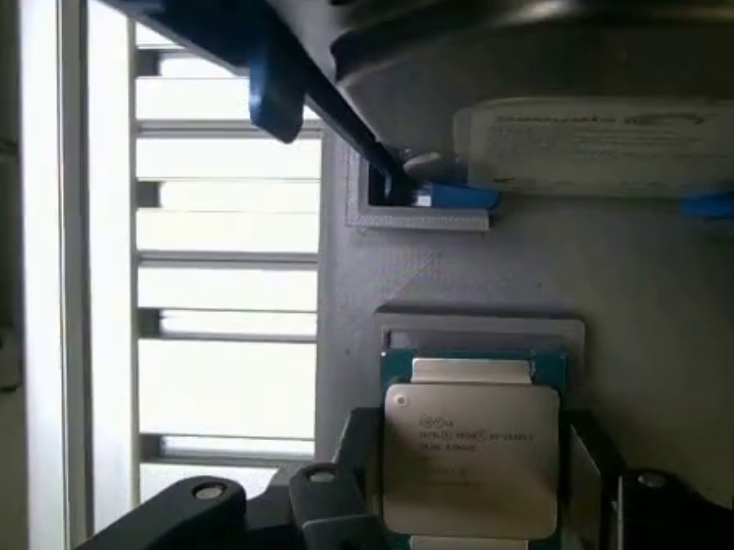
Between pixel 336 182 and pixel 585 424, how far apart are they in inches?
3.74

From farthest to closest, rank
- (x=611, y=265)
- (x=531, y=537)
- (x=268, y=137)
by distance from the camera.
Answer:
(x=268, y=137)
(x=611, y=265)
(x=531, y=537)

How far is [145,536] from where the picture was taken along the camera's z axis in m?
0.09

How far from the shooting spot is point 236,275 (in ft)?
0.66

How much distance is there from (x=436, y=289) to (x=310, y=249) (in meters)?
0.04

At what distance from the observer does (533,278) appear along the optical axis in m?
0.18

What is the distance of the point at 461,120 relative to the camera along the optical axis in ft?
0.24

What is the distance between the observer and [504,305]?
180mm

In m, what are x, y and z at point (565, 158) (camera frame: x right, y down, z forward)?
(0.032, -0.019, 0.101)

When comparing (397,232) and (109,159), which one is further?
(109,159)

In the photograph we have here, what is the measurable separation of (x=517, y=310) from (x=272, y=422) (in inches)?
3.29

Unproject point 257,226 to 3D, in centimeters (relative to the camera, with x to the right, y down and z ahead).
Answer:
(-3.3, -1.5, 19.8)

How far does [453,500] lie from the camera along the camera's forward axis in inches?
5.55

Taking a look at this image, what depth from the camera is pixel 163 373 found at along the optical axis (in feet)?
0.68

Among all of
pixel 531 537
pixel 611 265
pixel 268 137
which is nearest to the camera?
pixel 531 537

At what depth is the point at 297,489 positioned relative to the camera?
0.347 feet

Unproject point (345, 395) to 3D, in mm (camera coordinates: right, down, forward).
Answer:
(-6, 35, 189)

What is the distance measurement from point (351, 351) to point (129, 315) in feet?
0.24

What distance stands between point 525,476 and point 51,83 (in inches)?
7.05

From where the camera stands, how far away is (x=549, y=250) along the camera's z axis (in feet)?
0.58

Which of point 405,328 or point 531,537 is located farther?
point 405,328

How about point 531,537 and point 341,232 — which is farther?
point 341,232

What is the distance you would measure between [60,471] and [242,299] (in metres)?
0.08
